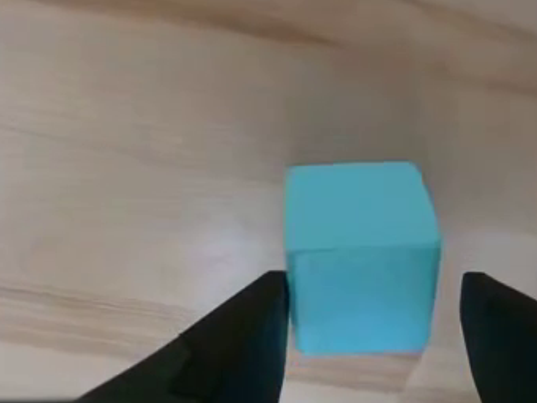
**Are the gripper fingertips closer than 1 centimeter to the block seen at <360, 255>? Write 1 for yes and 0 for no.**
0

